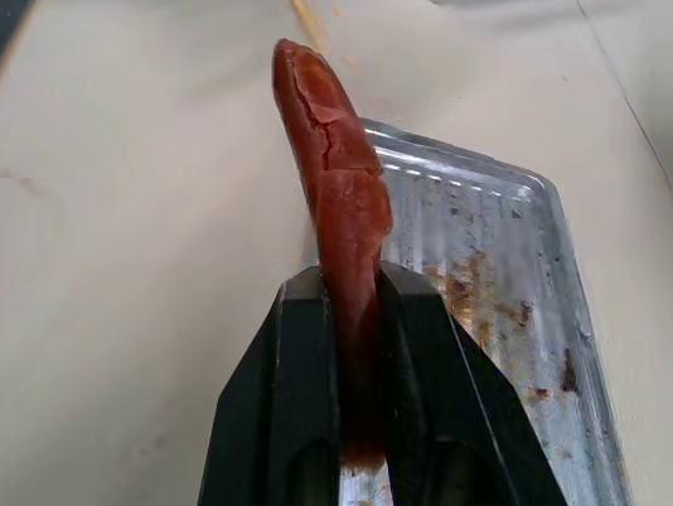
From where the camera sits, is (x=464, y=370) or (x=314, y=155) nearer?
(x=464, y=370)

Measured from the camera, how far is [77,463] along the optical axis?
16.6 cm

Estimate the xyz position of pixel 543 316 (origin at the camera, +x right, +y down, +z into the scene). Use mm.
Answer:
(104, 32, 252)

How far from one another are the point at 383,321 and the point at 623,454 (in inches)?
8.12

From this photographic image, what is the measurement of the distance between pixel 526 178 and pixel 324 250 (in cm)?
24.6

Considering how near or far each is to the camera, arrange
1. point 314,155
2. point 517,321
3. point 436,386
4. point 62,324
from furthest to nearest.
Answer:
point 517,321 > point 62,324 > point 314,155 > point 436,386

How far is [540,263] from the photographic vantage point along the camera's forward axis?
0.269m

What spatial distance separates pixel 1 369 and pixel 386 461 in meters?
0.158

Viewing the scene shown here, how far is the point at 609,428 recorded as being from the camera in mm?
227

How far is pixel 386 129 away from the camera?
0.891 ft

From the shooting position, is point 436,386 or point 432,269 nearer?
point 436,386

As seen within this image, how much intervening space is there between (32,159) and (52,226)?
0.038 metres

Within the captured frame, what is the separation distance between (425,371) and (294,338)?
18 millimetres

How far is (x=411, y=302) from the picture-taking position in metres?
0.075

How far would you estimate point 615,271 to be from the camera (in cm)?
28.4

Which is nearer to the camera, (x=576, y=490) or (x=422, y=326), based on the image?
(x=422, y=326)

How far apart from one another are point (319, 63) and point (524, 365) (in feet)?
0.608

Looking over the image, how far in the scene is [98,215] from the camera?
213mm

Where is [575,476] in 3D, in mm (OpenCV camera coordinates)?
(101, 95, 214)

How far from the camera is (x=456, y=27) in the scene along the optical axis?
15.02 inches

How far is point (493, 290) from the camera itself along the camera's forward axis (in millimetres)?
255

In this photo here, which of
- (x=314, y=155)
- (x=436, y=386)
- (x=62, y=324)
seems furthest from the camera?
(x=62, y=324)

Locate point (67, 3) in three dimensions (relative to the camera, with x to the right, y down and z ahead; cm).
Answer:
(-15.5, -14.4, 27.6)
